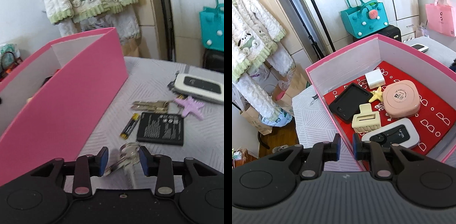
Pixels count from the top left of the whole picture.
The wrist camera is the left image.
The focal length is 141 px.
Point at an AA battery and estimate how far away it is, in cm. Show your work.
Pixel: (129, 125)
Edges: (122, 138), (138, 113)
Size in the image = √((138 − 122)² + (138 − 113)²) = 30 px
Real size ≈ 4.6 cm
Distance = focal length × real size ÷ size in the image = 141 × 4.6 ÷ 30 = 21.6 cm
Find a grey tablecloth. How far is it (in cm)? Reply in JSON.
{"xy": [219, 138], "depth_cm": 16.2}
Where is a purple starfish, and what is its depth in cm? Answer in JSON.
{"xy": [191, 105], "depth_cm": 19.8}
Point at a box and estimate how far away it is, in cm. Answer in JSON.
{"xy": [59, 108], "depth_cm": 15.0}
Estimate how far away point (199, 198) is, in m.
0.047
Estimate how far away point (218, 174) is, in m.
0.064
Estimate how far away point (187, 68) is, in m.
0.272
